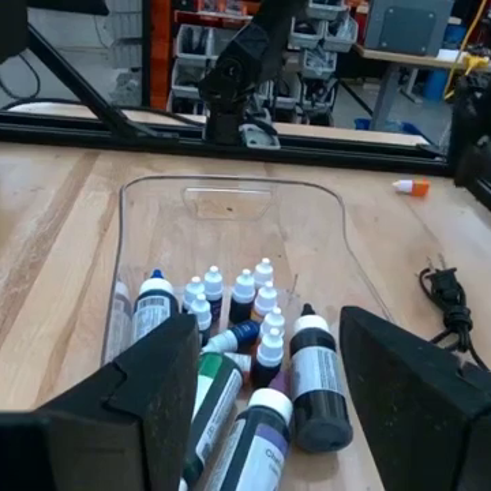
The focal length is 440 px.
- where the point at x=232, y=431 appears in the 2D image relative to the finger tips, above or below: below
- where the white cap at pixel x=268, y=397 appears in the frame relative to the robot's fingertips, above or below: below
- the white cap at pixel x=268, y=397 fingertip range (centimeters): 17
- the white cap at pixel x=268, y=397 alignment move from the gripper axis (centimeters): right: 1, then down: 12
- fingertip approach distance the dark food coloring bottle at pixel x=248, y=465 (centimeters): 8
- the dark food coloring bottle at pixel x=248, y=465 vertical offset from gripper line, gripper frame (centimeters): down: 13
